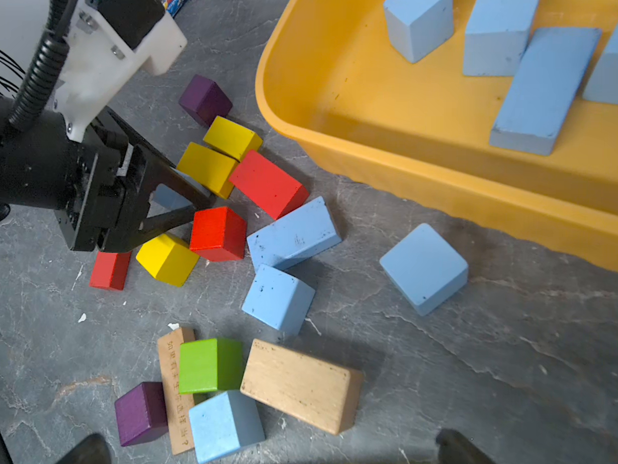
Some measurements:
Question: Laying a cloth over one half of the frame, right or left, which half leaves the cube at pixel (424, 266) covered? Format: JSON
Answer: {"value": "right"}

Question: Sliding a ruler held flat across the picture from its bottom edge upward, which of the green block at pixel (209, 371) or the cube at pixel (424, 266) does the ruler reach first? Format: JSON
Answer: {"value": "the green block"}

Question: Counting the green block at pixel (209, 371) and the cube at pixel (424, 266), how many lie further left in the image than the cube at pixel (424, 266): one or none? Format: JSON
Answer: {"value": "one"}

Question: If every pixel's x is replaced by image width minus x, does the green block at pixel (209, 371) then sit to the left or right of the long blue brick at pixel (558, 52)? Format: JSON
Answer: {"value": "right"}

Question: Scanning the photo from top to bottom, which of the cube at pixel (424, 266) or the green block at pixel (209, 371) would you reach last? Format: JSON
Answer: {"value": "the green block"}

